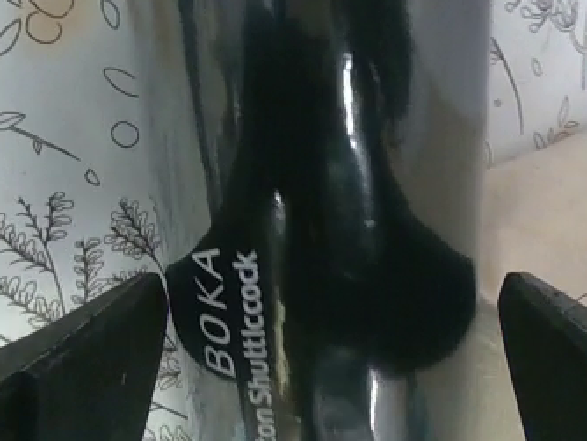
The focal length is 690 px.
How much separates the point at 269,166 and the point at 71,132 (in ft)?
0.19

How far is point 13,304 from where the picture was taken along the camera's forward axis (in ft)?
0.50

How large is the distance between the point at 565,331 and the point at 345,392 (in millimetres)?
40

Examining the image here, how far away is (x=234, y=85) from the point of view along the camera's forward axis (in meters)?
0.10

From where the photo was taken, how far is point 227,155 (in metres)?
0.11

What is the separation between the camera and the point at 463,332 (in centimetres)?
13.6

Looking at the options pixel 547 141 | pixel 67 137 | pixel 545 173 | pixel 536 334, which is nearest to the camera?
pixel 536 334

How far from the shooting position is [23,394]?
0.09m

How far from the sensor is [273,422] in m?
0.13

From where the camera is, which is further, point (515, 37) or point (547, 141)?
point (547, 141)

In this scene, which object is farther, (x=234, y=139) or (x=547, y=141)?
(x=547, y=141)

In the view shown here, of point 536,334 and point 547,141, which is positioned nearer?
point 536,334

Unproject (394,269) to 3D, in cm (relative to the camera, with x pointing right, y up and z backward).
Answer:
(1.7, -0.8, -11.7)

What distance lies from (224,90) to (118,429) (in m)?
0.06

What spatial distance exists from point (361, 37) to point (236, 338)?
0.06 m

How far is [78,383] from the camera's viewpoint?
0.340 feet

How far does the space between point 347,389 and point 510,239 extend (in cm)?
7.7

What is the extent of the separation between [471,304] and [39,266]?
0.09 m

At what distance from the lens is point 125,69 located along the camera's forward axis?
0.15m

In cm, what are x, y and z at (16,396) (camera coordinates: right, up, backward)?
(-3.3, -2.1, -8.6)

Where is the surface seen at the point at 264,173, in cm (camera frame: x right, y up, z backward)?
(-0.4, 0.8, -10.9)

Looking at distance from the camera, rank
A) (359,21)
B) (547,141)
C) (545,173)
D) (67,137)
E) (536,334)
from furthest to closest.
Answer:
(547,141) → (545,173) → (67,137) → (536,334) → (359,21)

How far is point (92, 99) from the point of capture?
0.481ft
